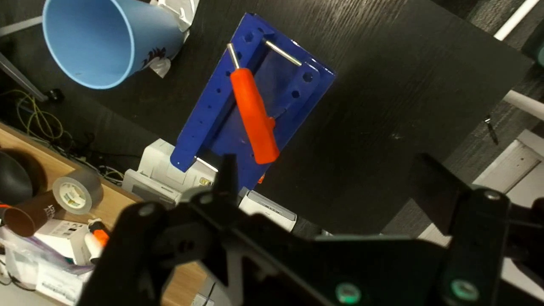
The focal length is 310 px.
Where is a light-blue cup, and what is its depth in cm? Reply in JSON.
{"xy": [89, 42], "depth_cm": 32.6}
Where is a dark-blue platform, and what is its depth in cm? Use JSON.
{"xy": [208, 110], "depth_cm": 33.9}
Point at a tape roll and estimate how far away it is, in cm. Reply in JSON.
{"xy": [75, 193], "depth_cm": 84.4}
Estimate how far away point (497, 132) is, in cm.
132.6
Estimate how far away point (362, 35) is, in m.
0.36
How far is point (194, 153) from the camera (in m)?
0.37
